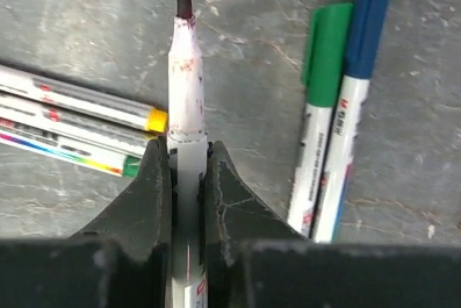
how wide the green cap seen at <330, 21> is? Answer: It's about 0.015 m across.
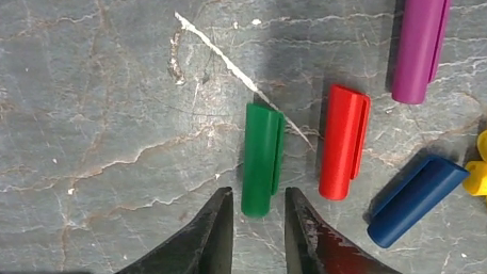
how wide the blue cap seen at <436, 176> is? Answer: It's about 0.013 m across.
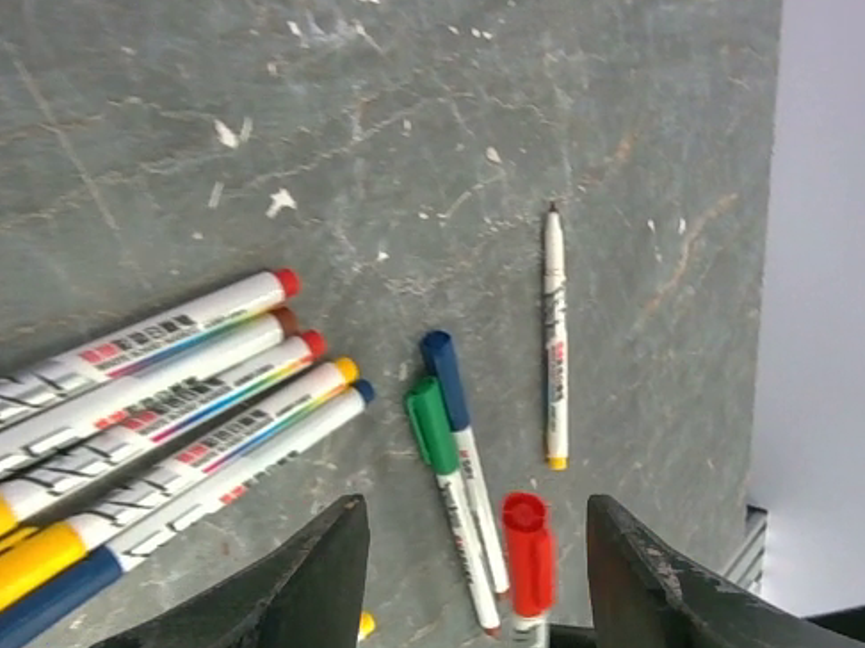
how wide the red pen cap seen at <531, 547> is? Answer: It's about 0.012 m across.
